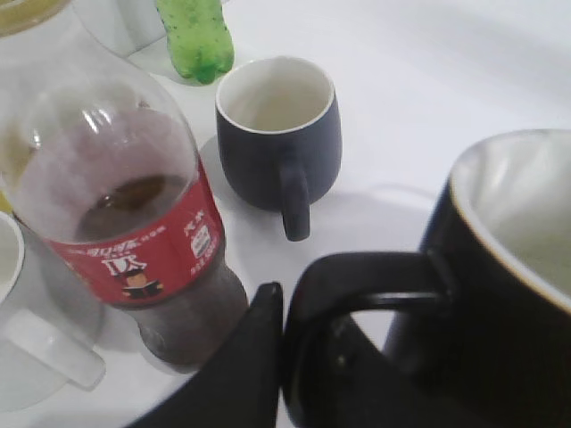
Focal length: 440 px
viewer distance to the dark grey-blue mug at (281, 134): 0.257 meters
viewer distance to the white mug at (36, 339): 0.208 meters
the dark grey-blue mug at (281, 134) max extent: 0.124 meters
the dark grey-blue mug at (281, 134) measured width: 0.083 meters
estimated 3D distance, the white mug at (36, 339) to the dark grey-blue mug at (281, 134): 0.162 meters
